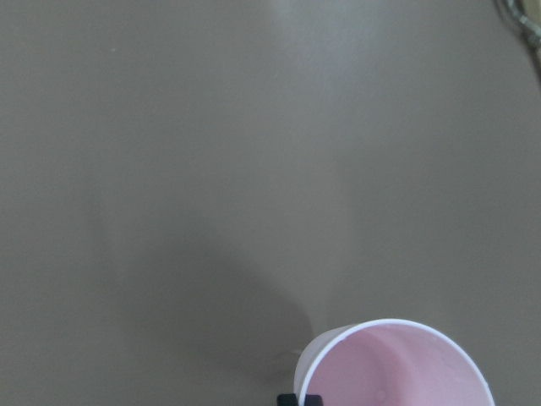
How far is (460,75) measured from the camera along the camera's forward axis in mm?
318

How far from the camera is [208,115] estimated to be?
278 mm

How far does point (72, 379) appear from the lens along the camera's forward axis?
0.764 feet

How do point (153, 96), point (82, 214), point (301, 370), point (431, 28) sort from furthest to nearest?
point (431, 28) > point (153, 96) > point (82, 214) > point (301, 370)

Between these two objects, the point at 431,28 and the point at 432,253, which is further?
the point at 431,28

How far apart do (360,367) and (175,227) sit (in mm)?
143

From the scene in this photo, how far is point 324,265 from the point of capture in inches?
10.64

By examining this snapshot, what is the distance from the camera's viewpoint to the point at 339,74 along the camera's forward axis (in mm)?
301

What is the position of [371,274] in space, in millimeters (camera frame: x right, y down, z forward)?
(70, 48, 274)

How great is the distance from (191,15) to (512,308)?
0.320m

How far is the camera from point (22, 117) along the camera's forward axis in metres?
0.258

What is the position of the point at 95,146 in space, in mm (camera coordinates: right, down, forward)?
(-117, -39, 262)

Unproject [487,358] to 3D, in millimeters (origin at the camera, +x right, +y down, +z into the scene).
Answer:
(152, 107, 275)

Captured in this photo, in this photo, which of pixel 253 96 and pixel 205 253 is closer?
pixel 205 253

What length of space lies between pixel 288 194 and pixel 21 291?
0.179m

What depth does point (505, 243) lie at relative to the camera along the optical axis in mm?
295

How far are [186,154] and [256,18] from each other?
0.397ft

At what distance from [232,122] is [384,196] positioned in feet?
0.402

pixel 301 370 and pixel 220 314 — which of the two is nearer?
pixel 301 370

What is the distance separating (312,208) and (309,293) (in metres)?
0.058

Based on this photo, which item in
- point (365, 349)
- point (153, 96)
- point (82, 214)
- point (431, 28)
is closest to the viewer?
point (365, 349)

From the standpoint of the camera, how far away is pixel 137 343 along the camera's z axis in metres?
0.242

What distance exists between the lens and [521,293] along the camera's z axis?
29.0 centimetres
